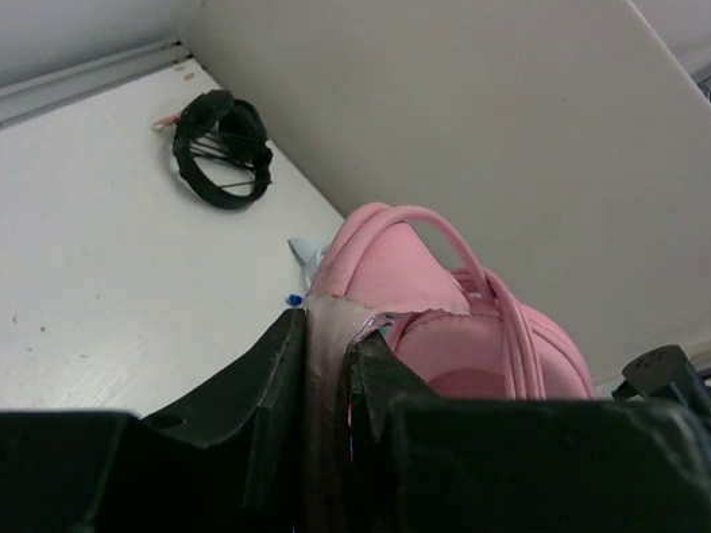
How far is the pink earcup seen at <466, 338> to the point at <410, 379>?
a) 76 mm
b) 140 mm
b
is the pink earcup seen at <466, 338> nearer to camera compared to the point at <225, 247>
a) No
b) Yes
b
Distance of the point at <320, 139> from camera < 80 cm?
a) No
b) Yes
a
